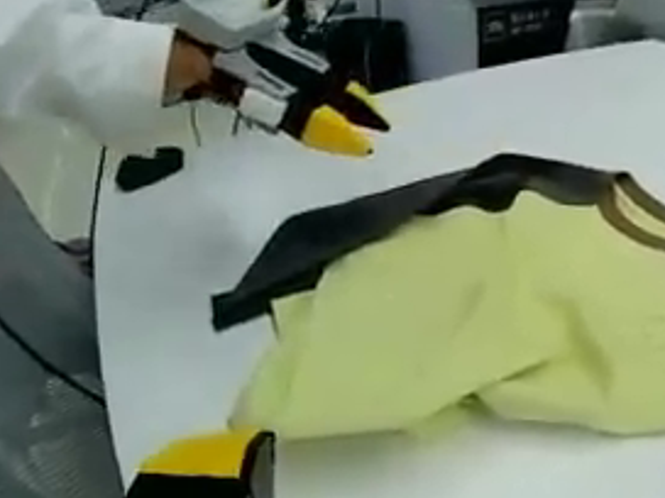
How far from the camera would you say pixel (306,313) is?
14.1 inches
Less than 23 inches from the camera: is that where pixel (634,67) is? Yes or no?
No
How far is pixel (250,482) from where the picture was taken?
3.8 inches
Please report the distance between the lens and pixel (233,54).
13.6 inches
